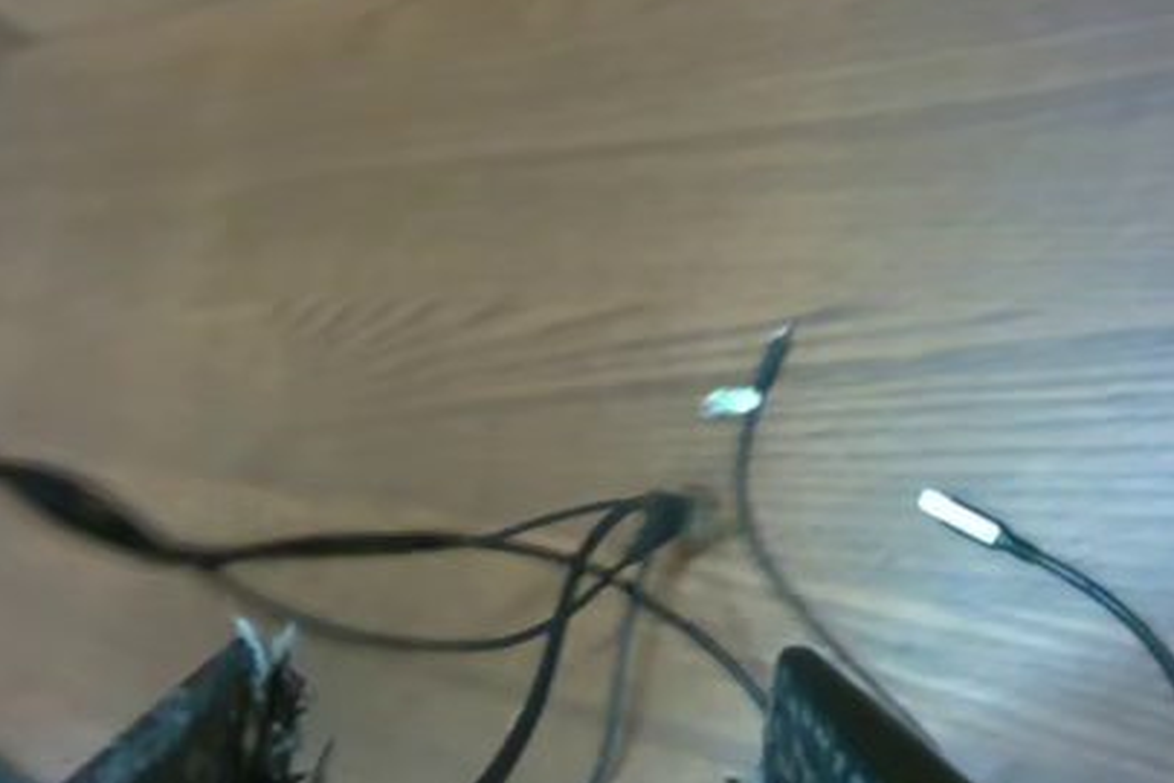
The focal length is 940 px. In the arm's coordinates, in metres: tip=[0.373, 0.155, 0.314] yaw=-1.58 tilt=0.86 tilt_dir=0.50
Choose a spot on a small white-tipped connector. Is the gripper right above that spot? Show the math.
Small white-tipped connector: at (978, 526)
Spot straight below the gripper: (960, 648)
Gap right in the image ≈ 0.012 m
Gap up in the image ≈ 0.046 m
Image right, in the arm's axes = (cos(yaw), sin(yaw)) = (cos(-1.58), sin(-1.58)) = (-0.009, -1.000)
Image up, in the arm's axes = (-sin(yaw), cos(yaw)) = (1.000, -0.009)
Move = gap right × image right + gap up × image up = 0.012 × (-0.009, -1.000) + 0.046 × (1.000, -0.009) = (0.046, -0.012) m
Goal = tip + move = (0.373, 0.155) + (0.046, -0.012) = (0.419, 0.143) m
Length of the move = √(0.046² + (-0.012)²) = 0.048 m
Lined up (within 0.02 m)? 0.048 ≥ 0.02, so no
